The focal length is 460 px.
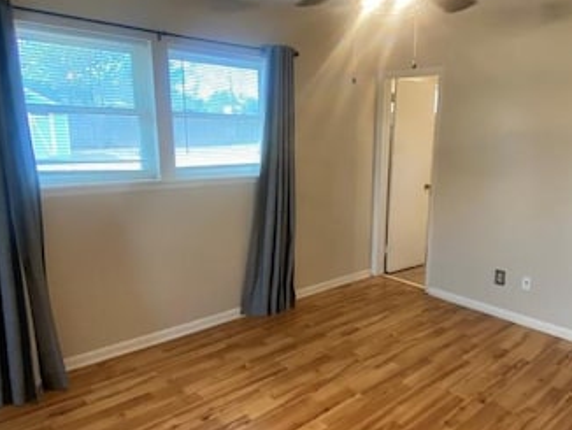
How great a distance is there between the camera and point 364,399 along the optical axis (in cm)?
250

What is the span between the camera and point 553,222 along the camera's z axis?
313cm

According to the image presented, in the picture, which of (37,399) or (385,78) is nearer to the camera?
(37,399)

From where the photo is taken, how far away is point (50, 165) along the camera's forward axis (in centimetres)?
281

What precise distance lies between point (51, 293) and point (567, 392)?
3.07 meters

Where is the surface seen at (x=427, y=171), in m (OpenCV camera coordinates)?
(1.56, -0.46, 4.80)

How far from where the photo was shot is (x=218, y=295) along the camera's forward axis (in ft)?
11.7

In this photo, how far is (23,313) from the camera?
8.60ft

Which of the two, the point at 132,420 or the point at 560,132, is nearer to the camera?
the point at 132,420

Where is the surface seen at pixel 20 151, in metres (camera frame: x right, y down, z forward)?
(-1.32, -0.32, 2.55)

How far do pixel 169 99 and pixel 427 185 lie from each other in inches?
113

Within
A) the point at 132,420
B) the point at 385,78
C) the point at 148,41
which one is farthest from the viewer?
the point at 385,78

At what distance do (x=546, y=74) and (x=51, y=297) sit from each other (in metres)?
3.53

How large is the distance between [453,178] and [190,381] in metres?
2.56

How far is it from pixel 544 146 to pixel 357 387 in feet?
7.10

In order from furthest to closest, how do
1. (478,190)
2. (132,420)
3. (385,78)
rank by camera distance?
1. (385,78)
2. (478,190)
3. (132,420)

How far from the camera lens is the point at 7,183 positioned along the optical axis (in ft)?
8.29

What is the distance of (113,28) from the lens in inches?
113

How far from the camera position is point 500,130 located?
11.1 feet

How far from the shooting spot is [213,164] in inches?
136

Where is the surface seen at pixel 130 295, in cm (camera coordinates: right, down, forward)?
(-98, 54, 315)

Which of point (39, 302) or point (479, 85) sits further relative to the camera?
point (479, 85)

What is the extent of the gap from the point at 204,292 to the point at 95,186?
1071 mm
